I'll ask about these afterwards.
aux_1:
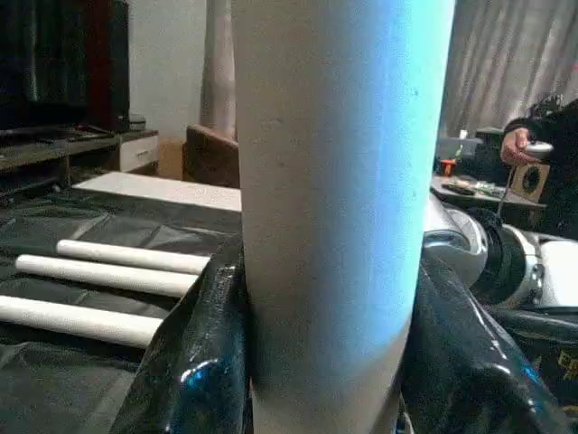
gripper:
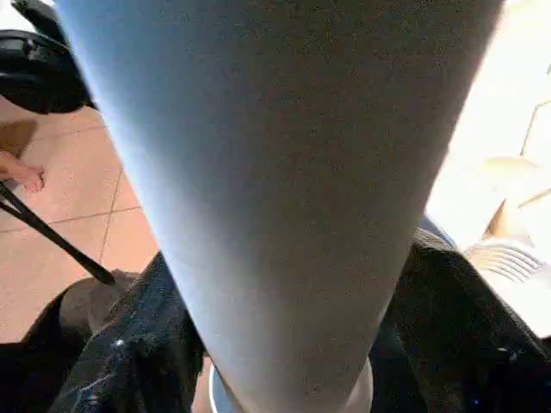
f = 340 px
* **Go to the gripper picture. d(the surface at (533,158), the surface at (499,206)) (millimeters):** 59
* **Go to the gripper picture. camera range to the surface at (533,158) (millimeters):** 253
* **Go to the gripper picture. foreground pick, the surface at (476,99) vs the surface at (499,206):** surface at (499,206)
